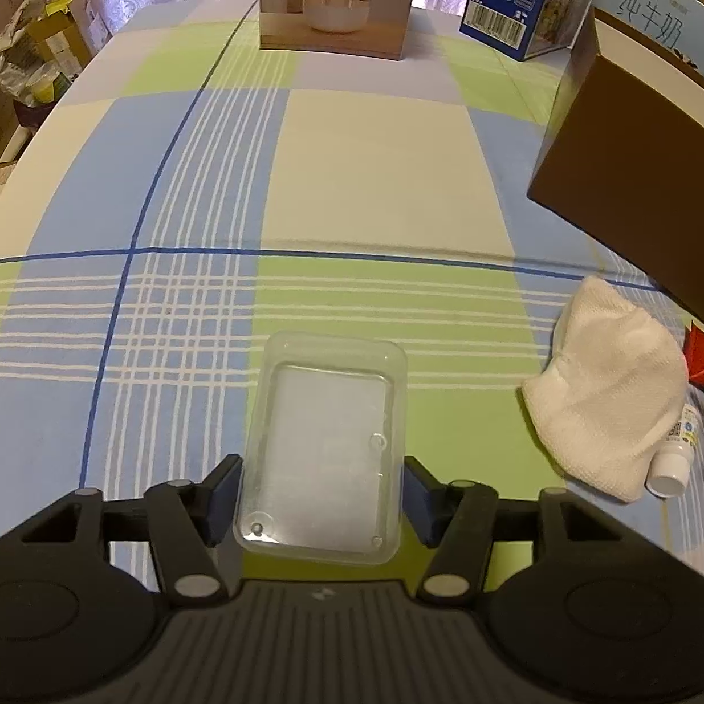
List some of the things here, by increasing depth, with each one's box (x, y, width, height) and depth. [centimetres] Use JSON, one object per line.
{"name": "white bottle", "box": [646, 404, 53, 95], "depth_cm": 15.3}
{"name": "white cloth", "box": [523, 276, 164, 226], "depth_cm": 15.4}
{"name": "cardboard box", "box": [259, 0, 151, 59], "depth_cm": 29.0}

